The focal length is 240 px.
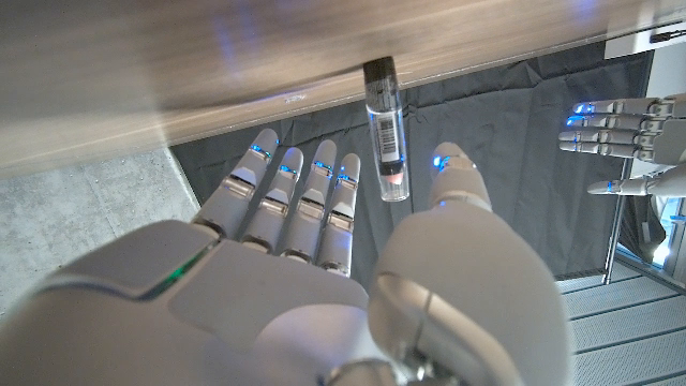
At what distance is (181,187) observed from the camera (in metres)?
0.836

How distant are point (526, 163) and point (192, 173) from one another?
3.869 ft

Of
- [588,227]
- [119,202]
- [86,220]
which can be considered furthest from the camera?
[588,227]

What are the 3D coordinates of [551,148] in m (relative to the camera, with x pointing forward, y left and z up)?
(0.822, -0.737, 0.161)

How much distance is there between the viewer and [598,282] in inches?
40.11

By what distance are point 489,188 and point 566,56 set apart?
0.413 m

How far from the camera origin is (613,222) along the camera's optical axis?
35.93 inches

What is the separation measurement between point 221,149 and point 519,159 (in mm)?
1027

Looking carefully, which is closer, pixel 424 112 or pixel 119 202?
pixel 119 202

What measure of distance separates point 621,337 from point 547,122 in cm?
100.7

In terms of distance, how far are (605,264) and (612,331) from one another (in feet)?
1.016

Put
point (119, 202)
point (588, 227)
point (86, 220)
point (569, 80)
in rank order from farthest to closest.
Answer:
point (588, 227)
point (569, 80)
point (119, 202)
point (86, 220)

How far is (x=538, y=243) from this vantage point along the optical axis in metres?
0.973

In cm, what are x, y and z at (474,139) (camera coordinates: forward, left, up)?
(80.8, -46.2, 18.5)

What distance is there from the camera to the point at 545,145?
81.7 cm

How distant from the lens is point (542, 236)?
0.959 metres

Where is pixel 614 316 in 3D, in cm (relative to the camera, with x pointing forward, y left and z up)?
(102.7, -119.4, -47.1)

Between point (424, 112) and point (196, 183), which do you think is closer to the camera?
point (424, 112)

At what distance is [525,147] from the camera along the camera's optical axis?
0.819 m

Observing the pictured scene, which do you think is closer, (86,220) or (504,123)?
(86,220)

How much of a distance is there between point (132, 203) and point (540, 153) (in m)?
1.282

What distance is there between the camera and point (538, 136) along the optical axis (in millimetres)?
804

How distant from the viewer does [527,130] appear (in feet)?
2.607
